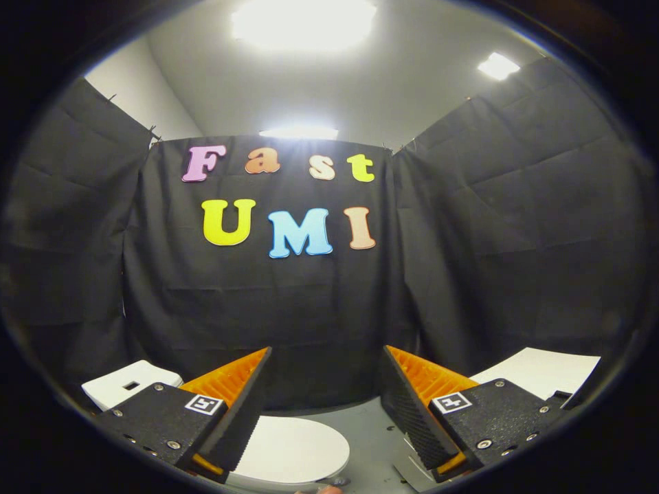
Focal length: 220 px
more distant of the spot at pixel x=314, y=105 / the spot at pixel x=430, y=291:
the spot at pixel x=314, y=105
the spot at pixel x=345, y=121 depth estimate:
2.83 meters
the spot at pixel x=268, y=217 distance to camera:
1.32 meters
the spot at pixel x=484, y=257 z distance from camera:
0.74 meters
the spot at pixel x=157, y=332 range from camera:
0.91 meters
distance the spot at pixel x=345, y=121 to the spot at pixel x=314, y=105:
0.56 meters
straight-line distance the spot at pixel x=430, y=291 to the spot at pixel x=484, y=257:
0.34 meters
